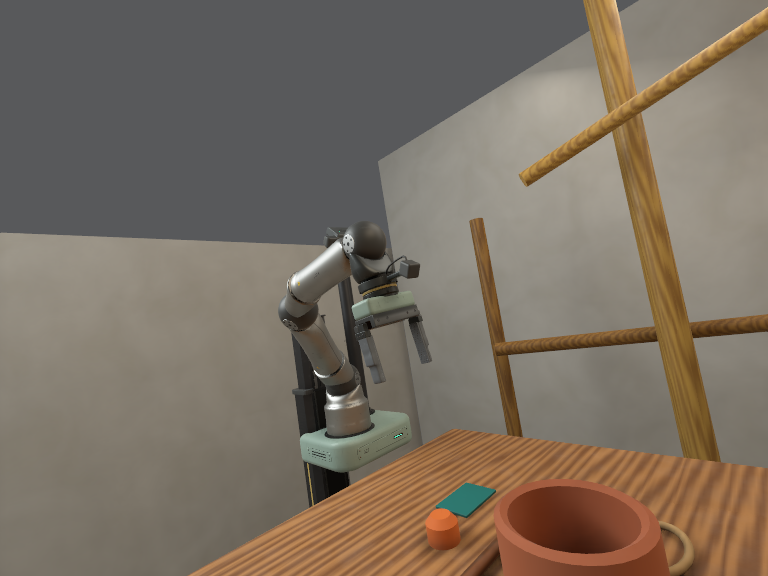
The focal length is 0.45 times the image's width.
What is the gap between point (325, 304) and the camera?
2.710 meters

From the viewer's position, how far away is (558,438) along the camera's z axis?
229.1cm

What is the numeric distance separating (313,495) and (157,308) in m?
1.352

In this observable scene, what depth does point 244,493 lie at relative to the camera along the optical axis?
2.097 m

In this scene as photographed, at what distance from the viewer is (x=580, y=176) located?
6.983 feet

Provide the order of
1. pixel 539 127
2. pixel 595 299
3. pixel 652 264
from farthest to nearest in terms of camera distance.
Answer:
pixel 539 127
pixel 595 299
pixel 652 264

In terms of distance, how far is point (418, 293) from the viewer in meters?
3.049

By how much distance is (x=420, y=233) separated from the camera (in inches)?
118.22

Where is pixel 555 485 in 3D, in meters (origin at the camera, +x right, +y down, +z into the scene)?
(0.256, 0.295, 0.543)

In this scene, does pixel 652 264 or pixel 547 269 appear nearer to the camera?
pixel 652 264

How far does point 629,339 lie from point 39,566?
8.445ft

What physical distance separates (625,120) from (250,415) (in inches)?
91.29

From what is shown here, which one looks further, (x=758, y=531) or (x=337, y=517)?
(x=337, y=517)

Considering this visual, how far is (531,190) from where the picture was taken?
2336 mm

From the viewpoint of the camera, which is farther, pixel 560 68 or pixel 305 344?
pixel 560 68

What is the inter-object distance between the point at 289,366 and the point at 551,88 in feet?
7.907

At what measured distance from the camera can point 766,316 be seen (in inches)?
49.60

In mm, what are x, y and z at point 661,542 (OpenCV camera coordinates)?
(308, 282, 403)

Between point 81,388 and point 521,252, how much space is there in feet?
8.270

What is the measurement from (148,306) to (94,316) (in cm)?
22.9

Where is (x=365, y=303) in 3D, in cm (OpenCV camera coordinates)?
(-2.9, 2.5, 57.9)

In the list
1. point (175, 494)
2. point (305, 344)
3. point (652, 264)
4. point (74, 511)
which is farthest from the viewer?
point (175, 494)

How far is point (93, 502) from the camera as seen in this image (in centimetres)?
164.9
